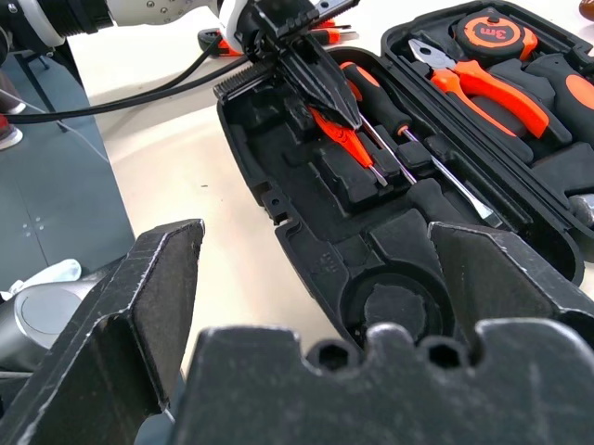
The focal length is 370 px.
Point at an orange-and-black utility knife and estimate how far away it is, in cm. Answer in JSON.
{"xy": [460, 79], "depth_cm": 28.5}
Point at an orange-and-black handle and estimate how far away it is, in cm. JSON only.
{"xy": [492, 39], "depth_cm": 30.2}
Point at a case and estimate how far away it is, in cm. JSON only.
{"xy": [351, 234], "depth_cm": 23.1}
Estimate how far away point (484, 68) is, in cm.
30.2
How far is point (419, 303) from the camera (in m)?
0.196
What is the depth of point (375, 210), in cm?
24.0
